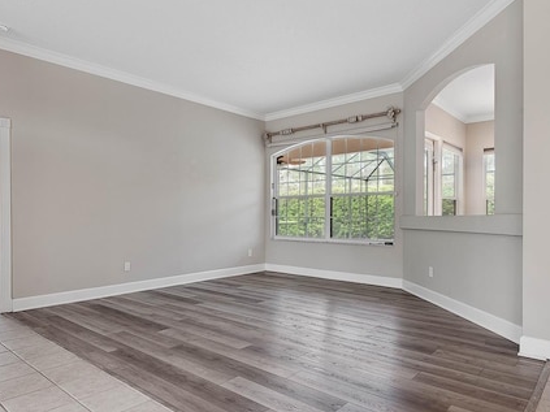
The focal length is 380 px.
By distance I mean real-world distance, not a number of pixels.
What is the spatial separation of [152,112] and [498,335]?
15.9 ft

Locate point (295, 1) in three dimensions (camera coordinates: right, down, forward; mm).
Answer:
(171, -1765, 3331)

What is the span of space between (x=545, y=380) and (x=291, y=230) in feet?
15.7

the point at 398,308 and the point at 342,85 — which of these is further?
the point at 342,85

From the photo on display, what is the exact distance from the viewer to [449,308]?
4.27 metres

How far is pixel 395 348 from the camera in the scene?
3.06 metres

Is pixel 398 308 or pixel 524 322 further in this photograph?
pixel 398 308

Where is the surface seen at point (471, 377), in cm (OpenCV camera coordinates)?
(127, 112, 254)

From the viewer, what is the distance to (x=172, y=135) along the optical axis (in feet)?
18.4

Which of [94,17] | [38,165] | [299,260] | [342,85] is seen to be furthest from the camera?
[299,260]

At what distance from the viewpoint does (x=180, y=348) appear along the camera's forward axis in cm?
298

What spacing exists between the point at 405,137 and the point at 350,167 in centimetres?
103

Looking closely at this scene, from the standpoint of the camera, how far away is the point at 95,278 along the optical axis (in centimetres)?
468

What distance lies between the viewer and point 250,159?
6963 millimetres

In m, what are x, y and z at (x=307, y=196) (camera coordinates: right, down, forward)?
(0.56, -0.16, 6.82)

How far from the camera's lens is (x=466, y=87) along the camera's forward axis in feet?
19.3

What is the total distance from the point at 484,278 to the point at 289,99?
3.94 metres

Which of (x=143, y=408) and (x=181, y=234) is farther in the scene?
(x=181, y=234)

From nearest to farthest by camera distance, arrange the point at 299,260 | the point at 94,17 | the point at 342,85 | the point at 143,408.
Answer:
the point at 143,408, the point at 94,17, the point at 342,85, the point at 299,260

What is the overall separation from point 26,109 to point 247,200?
3.70m

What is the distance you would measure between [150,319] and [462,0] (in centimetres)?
413

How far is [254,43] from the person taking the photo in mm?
4155

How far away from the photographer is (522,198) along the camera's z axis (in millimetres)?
3183
